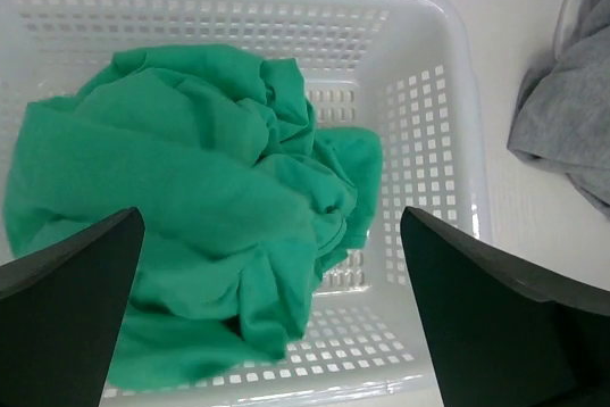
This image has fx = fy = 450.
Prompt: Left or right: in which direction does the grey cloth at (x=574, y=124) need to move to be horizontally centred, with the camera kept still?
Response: left

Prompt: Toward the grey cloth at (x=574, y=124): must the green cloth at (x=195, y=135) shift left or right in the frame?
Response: right

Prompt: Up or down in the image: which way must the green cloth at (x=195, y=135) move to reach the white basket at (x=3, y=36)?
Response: up

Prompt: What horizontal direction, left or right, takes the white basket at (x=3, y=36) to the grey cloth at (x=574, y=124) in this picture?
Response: right

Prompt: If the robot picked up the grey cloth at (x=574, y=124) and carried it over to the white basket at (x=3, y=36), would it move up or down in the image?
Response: up

